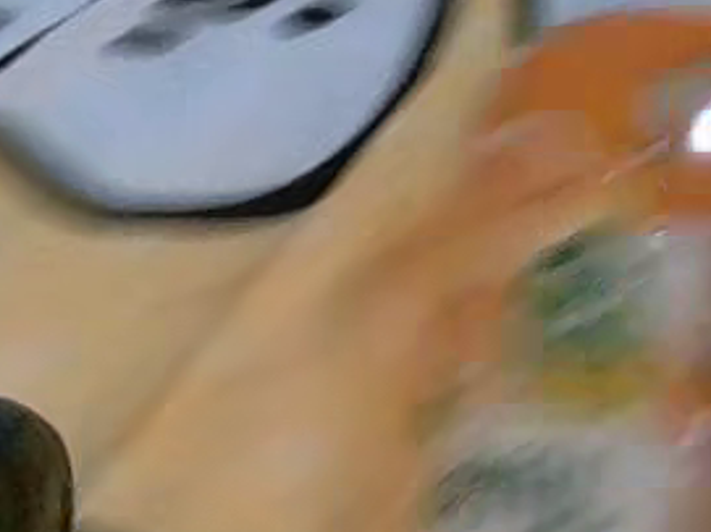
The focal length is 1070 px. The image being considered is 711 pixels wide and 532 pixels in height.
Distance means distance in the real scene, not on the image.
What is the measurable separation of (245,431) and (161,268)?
0.114ft

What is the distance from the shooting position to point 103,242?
17.2 cm

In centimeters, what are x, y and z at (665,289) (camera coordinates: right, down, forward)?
(3.6, 0.3, 12.6)

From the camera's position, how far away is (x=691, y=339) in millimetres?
121

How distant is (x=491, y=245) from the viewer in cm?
13.8

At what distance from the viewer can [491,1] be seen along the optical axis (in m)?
0.21

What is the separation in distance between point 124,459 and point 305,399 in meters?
0.03

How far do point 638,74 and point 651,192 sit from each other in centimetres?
2.6

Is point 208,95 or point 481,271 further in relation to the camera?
point 208,95

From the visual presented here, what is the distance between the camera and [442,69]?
0.649ft

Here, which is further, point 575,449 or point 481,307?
point 481,307

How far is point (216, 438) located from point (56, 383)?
2.6 cm

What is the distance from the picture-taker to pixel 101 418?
0.15 meters

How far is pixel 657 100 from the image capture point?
151 mm

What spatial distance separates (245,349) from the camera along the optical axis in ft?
0.51

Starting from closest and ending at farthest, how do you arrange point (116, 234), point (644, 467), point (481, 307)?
point (644, 467) → point (481, 307) → point (116, 234)

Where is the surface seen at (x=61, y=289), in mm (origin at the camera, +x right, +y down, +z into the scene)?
(-46, 4, 165)

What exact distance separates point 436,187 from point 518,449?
7.1 cm

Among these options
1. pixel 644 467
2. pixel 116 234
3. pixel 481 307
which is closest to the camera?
pixel 644 467

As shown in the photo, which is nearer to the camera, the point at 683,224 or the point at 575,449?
the point at 575,449

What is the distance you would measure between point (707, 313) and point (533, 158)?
34mm

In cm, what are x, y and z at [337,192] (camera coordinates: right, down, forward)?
(-0.3, -1.2, 17.7)

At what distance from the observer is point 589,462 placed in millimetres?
109
